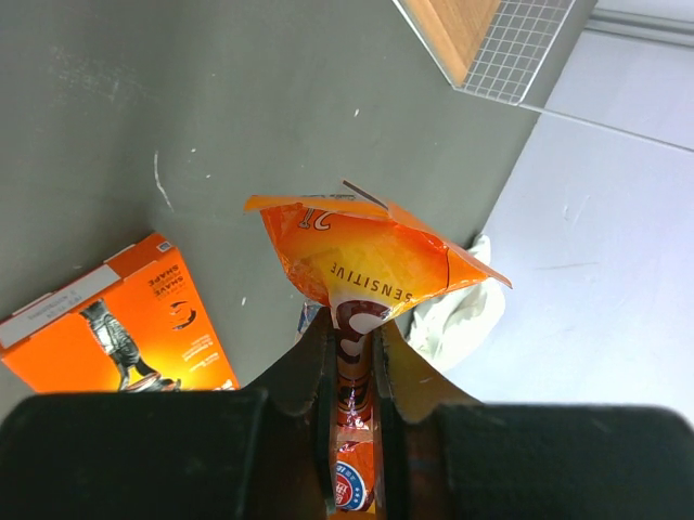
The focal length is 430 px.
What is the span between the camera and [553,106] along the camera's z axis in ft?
2.579

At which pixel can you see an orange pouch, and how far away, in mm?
(369,261), 108 mm

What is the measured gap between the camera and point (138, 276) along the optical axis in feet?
0.778

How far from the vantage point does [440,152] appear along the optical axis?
521mm

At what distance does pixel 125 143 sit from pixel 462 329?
0.567 metres

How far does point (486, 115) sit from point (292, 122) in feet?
1.205

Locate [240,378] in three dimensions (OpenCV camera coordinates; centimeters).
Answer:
(-10.8, 11.4, 40.7)

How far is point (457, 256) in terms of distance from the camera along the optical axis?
111 mm

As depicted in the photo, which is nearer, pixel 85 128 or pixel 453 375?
pixel 85 128

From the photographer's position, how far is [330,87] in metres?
0.322

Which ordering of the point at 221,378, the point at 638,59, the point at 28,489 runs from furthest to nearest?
1. the point at 638,59
2. the point at 221,378
3. the point at 28,489

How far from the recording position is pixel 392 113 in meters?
0.400

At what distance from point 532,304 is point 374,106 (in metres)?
0.568

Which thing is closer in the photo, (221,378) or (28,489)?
(28,489)

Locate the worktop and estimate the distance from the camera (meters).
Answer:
(164,98), 0.228 meters

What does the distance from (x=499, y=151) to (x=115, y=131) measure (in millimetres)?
603

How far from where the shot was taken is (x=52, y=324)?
0.211 meters

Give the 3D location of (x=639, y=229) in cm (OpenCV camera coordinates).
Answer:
(48.8, -5.4, 71.4)

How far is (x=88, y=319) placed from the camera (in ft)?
0.740
